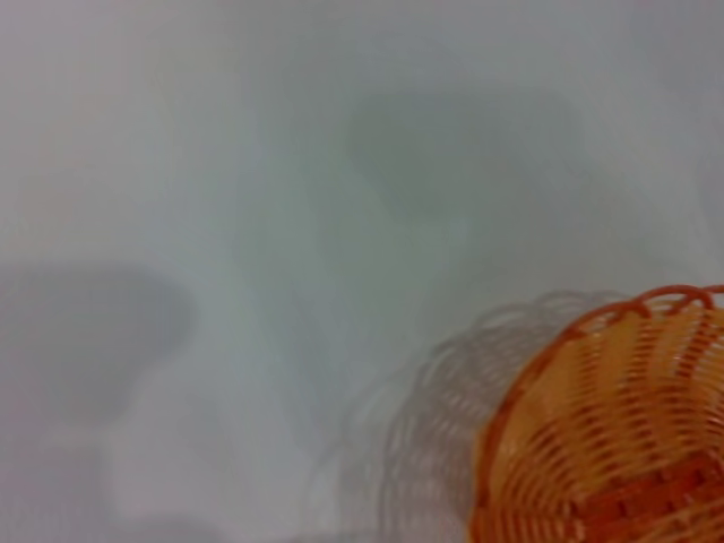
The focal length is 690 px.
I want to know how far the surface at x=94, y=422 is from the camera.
21.1 centimeters

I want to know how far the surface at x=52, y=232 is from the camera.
22.3 centimeters

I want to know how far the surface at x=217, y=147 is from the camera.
25.3 centimeters

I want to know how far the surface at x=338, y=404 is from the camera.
23.9 centimeters

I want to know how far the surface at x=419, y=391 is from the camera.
25.1 centimeters

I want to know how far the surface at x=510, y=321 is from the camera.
27.4 centimeters

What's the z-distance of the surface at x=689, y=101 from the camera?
35.0 centimeters

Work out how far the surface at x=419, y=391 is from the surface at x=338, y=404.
3.2 centimeters

